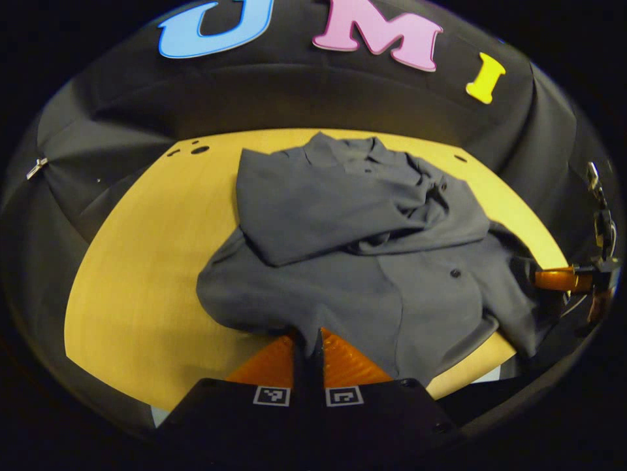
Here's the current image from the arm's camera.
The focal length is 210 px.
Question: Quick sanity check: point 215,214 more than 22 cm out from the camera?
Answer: yes

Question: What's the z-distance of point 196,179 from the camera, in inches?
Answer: approximately 14.8 in

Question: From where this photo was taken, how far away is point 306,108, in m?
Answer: approximately 0.500 m

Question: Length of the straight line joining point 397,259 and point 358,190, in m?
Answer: approximately 0.123 m

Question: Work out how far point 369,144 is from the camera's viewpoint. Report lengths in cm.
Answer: approximately 48.0 cm

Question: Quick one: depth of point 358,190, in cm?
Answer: approximately 28.7 cm

